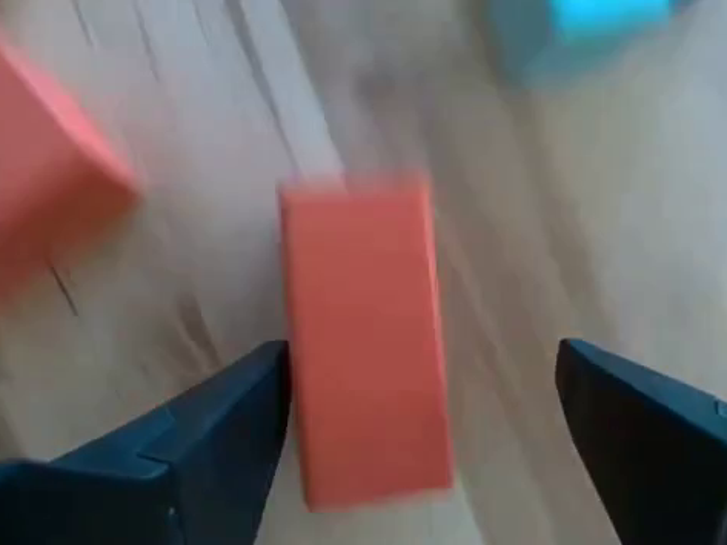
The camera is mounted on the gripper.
> which is deeper the spot at pixel column 617, row 484 or the spot at pixel column 219, row 140
the spot at pixel column 219, row 140
> Has the spot at pixel column 302, row 48 got more than 2 in of space between it and the camera?
yes
> Is the spot at pixel column 570, row 155 out past 3.2 in from the camera?
yes
> Calculate the distance from the spot at pixel column 600, row 439 to the spot at pixel column 617, row 484. I need it in inches.
0.3 in
